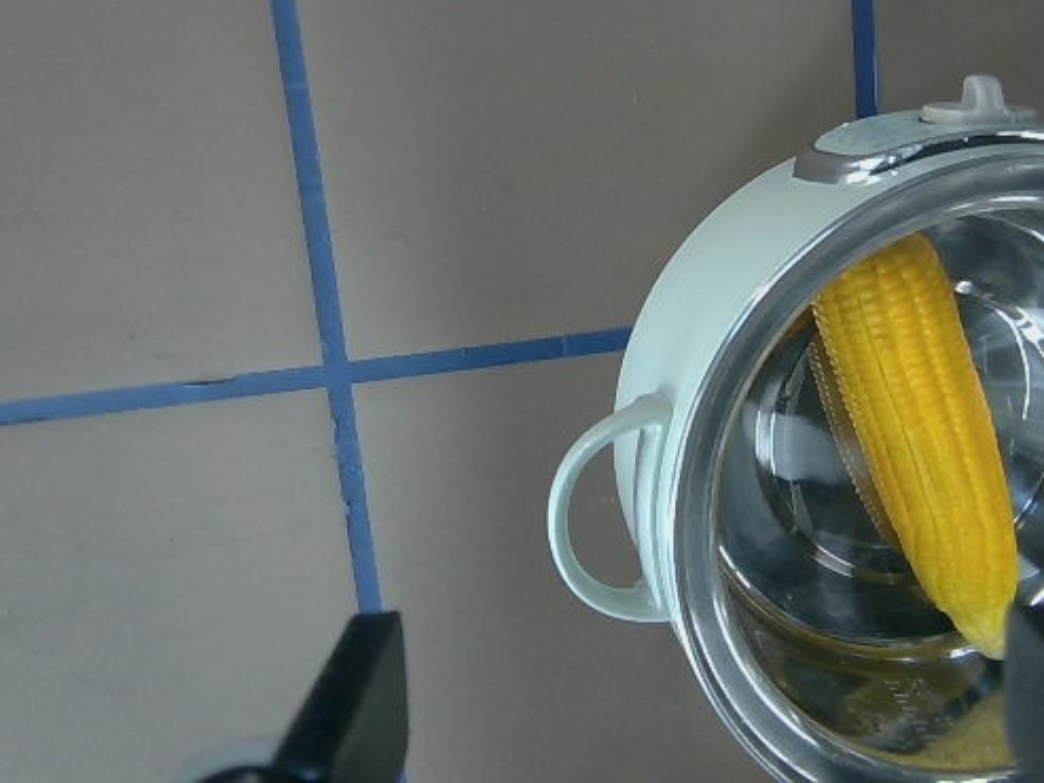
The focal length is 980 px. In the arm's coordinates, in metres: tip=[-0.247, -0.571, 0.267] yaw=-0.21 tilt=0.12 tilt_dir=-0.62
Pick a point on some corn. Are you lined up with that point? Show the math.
Corn: at (890, 326)
Where the gripper would land: (578, 315)
Error right in the picture ~ 0.104 m
Error up in the picture ~ 0.011 m
Picture right, in the arm's axes = (cos(yaw), sin(yaw)) = (cos(-0.21), sin(-0.21)) = (0.978, -0.208)
Picture up, in the arm's axes = (-sin(yaw), cos(yaw)) = (0.208, 0.978)
Move = error right * picture right + error up * picture up = 0.104 * (0.978, -0.208) + 0.011 * (0.208, 0.978) = (0.104, -0.011) m
New position = tip + move = (-0.247, -0.571) + (0.104, -0.011) = (-0.143, -0.582) m
Length of the move = sqrt(0.104**2 + (-0.011)**2) = 0.105 m
Lined up (within 0.02 m)? 0.105 >= 0.02, so no
